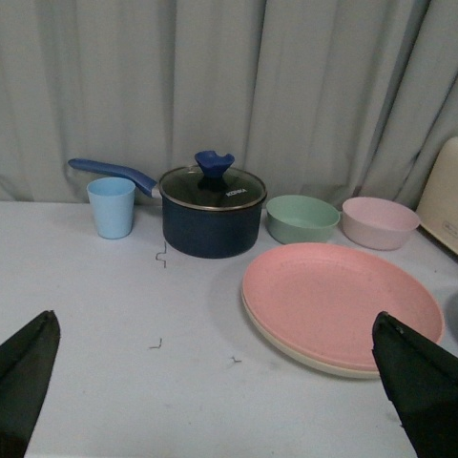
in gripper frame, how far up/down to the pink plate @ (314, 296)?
down: 25 cm
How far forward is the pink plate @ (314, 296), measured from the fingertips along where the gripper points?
31 cm
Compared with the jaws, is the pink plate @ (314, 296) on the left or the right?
right
